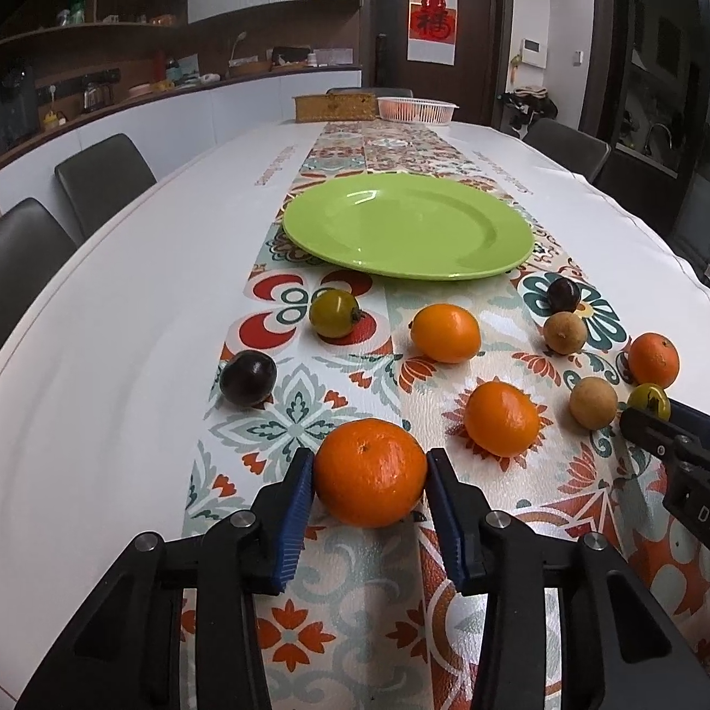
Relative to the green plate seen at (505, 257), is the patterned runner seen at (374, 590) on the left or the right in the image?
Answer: left
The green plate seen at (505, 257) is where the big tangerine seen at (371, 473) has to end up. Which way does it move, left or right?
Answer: right
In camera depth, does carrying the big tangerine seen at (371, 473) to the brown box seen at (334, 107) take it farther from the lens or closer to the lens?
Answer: farther
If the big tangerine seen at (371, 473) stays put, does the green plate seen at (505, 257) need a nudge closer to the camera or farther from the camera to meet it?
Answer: closer
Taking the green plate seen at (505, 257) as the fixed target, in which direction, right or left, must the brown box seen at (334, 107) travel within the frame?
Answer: right
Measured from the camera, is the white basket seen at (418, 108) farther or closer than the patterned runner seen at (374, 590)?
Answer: farther
